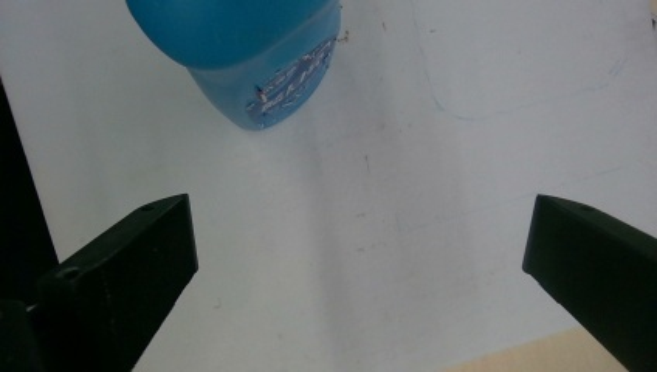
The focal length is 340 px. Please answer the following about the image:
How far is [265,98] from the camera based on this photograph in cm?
16.5

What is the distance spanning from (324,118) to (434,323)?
0.187 m

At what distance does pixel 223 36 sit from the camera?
91 mm

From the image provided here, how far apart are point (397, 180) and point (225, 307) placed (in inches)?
6.48

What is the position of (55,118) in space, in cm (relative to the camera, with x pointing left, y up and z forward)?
(19.4, 4.8, 23.7)

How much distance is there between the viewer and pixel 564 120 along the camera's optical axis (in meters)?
0.276

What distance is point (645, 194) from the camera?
286 millimetres

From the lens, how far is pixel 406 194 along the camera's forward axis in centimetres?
26.6

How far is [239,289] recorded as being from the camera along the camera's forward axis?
0.842 ft

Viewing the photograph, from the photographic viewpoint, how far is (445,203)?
10.62 inches

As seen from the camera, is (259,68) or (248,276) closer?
(259,68)

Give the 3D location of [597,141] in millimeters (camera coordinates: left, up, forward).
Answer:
(-226, 37, 280)

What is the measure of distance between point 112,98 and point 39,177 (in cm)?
7.6

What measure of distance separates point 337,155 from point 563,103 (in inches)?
7.59

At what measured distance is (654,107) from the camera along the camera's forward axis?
0.928 ft

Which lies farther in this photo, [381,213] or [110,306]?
[381,213]

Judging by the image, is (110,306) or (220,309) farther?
(220,309)

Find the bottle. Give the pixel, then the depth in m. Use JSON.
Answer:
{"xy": [240, 53], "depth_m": 0.095}
